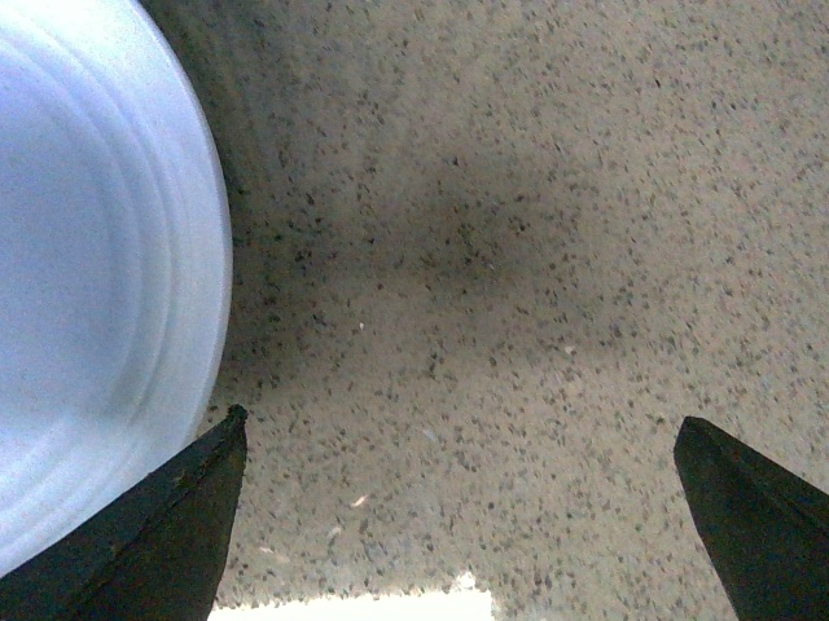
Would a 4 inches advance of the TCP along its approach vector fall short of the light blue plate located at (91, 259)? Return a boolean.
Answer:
false
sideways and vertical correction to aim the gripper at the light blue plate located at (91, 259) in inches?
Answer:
3.9 inches to the left, then 0.4 inches up
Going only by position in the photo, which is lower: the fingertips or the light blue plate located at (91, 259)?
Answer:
the fingertips
